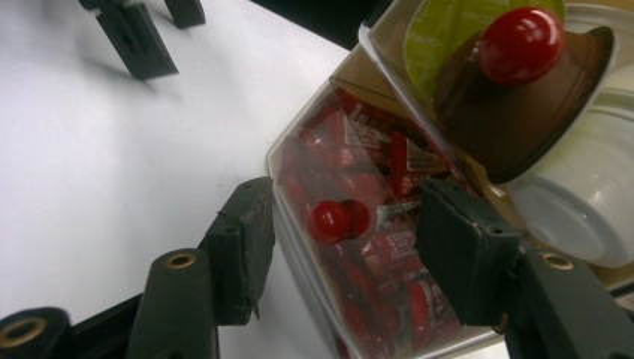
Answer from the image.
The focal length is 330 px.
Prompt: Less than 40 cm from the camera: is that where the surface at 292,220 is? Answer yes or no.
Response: Yes

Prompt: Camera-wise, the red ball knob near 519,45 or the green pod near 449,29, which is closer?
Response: The red ball knob

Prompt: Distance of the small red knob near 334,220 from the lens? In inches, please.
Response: 4.9 in

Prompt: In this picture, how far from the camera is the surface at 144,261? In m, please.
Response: 0.131 m

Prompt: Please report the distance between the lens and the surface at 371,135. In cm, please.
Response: 14.0 cm

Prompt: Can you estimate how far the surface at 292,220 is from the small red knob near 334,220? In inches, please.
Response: 1.8 in

